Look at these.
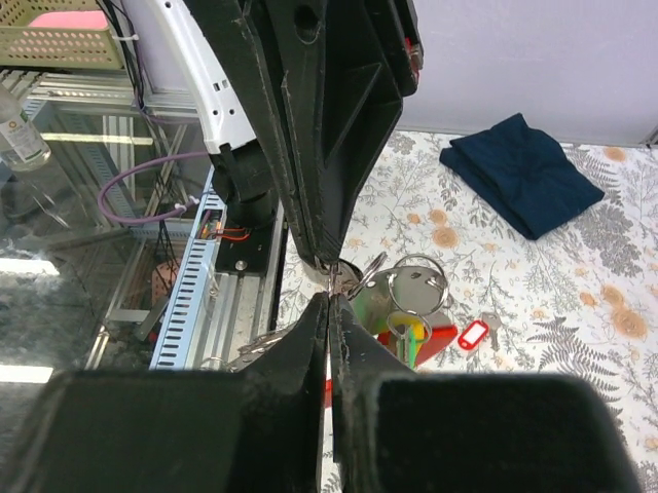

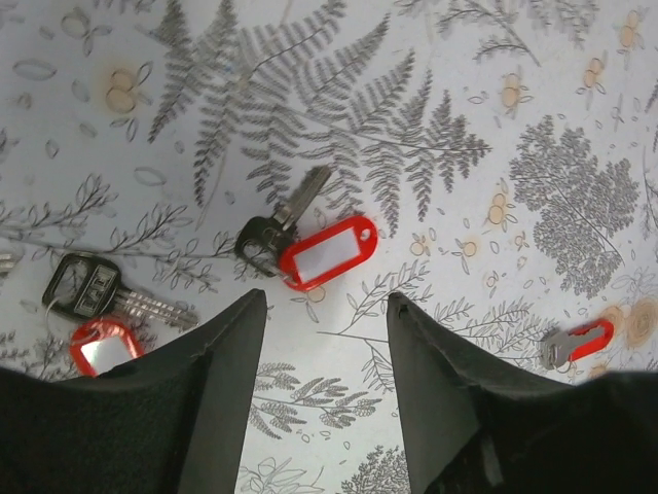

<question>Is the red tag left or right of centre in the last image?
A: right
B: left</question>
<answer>B</answer>
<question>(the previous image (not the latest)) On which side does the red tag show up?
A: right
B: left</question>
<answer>A</answer>
